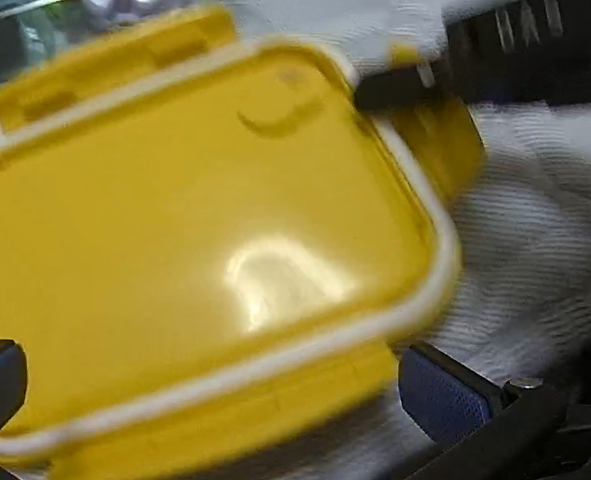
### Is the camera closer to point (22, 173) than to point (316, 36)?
Yep.

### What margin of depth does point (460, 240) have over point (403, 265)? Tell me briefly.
Point (460, 240) sits 5 cm further back.

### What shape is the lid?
Rectangular with rounded corners

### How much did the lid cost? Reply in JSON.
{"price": null, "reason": "can't tell from the photo"}

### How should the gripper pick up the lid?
Grip it gently by an edge

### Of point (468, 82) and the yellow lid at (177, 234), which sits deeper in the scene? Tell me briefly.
The yellow lid at (177, 234) is further.

